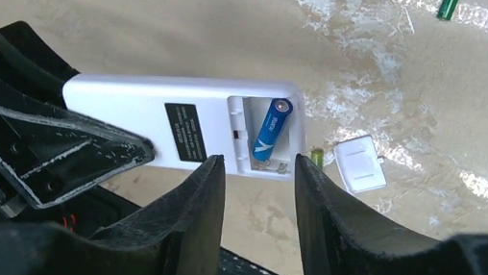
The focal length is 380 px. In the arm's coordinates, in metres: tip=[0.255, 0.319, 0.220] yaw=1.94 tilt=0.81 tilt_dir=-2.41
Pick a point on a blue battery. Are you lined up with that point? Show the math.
Blue battery: at (280, 107)
Going straight down, the gripper lands at: (288, 144)
Offset right in the image ≈ 0.001 m
Offset up in the image ≈ 0.020 m
Image right, in the arm's axes = (cos(yaw), sin(yaw)) = (cos(1.94), sin(1.94)) = (-0.361, 0.933)
Image up, in the arm's axes = (-sin(yaw), cos(yaw)) = (-0.933, -0.361)
Move = offset right × image right + offset up × image up = 0.001 × (-0.361, 0.933) + 0.020 × (-0.933, -0.361) = (-0.019, -0.006) m
Goal = tip + move = (0.255, 0.319) + (-0.019, -0.006) = (0.236, 0.313) m
Distance to move = √((-0.019)² + (-0.006)²) = 0.01992 m
Lined up (within 0.02 m)? 0.01992 < 0.02, so yes
